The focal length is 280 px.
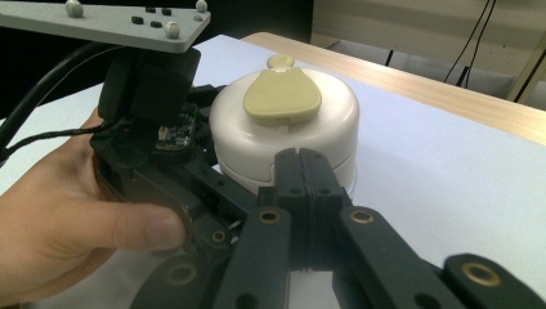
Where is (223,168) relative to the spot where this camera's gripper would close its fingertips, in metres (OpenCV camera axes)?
(-0.034, 0.000, 0.029)

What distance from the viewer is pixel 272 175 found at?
0.355 feet

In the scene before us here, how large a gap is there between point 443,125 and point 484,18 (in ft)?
3.792

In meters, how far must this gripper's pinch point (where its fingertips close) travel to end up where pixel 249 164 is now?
0.019

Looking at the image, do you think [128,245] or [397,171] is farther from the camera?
[397,171]

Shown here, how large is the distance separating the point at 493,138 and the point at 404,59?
1.757 m

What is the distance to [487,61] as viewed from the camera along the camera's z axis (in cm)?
118.1

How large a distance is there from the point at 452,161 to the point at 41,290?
0.311 meters

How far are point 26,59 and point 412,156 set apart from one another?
2.604 ft

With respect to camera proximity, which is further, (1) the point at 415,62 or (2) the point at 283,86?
(1) the point at 415,62

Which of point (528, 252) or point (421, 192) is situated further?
point (421, 192)

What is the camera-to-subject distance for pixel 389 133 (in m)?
0.291

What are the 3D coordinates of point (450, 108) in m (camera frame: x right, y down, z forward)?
(0.225, -0.057, 0.352)

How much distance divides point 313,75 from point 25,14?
0.402 ft

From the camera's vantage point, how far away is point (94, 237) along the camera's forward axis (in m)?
0.119

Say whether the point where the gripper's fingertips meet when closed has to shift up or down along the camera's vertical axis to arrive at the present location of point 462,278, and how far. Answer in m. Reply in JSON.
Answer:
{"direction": "down", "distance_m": 0.017}

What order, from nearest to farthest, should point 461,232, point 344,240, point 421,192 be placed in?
point 344,240, point 461,232, point 421,192

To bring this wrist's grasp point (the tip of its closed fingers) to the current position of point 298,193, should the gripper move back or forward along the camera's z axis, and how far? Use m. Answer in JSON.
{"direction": "back", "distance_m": 0.035}

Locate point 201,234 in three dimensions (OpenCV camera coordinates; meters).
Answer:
(-0.027, 0.030, 0.105)

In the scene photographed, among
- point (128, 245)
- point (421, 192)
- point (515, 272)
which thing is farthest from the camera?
point (421, 192)

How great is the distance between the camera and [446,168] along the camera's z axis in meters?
0.250

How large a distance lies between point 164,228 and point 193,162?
0.036 meters

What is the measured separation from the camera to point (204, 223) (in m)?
0.109

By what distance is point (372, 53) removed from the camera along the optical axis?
1901 mm

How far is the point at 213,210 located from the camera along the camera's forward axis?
0.420 feet

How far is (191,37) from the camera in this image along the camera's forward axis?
110 mm

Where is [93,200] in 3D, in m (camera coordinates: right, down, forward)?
(-0.084, 0.022, 0.130)
